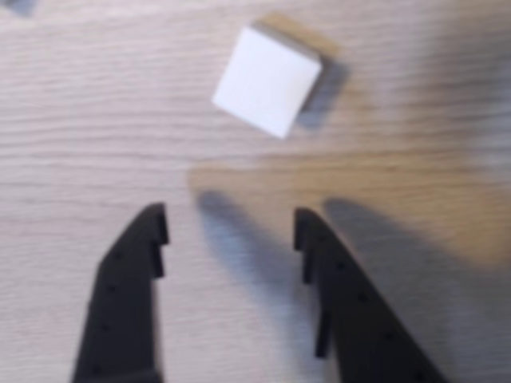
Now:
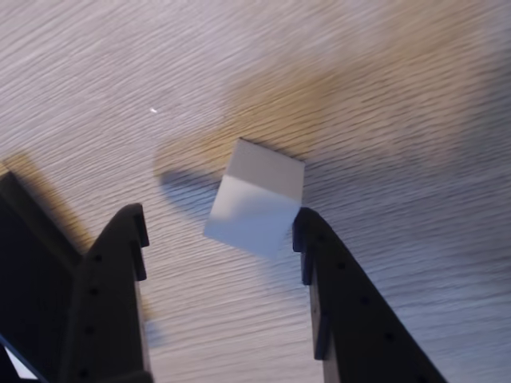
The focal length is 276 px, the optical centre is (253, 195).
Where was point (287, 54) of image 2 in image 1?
out of view
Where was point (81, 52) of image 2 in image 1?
out of view
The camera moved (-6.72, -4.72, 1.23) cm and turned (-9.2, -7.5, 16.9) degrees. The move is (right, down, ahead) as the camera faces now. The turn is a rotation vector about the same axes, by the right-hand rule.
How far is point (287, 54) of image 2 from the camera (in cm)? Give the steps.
In image 1: out of view, so can't triangulate
Estimated depth ≈ 10.3 cm
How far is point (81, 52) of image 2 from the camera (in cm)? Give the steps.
In image 1: out of view, so can't triangulate
Estimated depth ≈ 11.1 cm
